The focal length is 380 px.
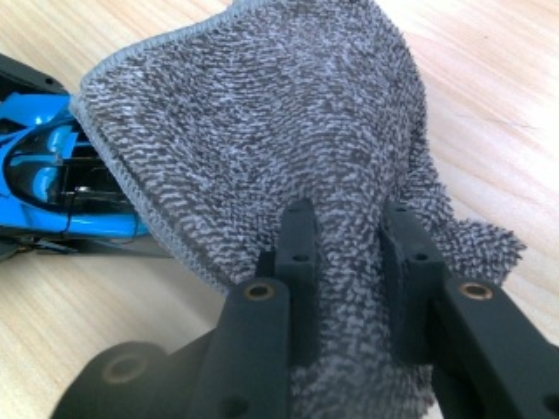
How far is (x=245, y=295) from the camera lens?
67 millimetres

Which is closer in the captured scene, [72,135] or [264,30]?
[264,30]

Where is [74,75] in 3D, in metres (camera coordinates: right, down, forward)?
(-0.105, -0.069, 0.204)

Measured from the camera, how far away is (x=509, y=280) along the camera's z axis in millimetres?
153

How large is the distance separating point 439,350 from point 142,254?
130 millimetres

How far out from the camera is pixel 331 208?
9.5cm

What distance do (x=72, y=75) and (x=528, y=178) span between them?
0.233 meters

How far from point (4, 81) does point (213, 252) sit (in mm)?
142

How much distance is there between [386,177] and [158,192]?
60 millimetres

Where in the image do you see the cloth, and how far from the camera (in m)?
(290, 131), 0.107 m

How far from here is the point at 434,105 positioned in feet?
0.619

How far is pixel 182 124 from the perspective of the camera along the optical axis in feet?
0.352

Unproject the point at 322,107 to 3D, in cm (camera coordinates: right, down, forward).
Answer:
(1.3, -3.0, 10.9)

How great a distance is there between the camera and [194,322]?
0.152m

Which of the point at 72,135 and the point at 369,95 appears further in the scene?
the point at 72,135

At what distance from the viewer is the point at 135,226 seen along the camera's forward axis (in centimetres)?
14.4

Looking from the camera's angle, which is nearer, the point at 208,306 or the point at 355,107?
the point at 355,107

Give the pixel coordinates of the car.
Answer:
[20, 184]

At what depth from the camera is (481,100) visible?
7.45 inches
